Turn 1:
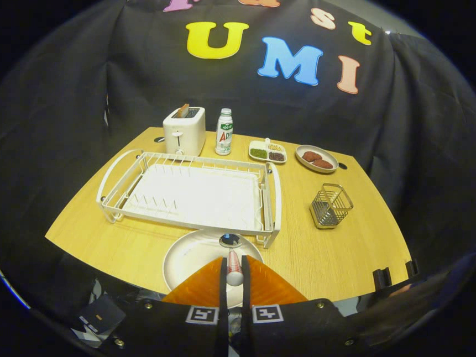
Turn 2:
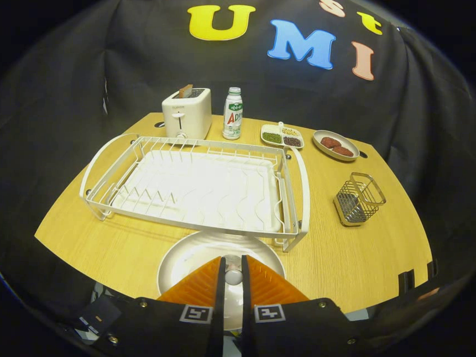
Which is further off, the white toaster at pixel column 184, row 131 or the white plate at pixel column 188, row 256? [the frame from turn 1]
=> the white toaster
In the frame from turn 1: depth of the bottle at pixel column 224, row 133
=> 60.9 centimetres
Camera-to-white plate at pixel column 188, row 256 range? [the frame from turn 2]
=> 25.8 centimetres
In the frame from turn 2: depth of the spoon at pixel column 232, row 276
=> 10.7 centimetres
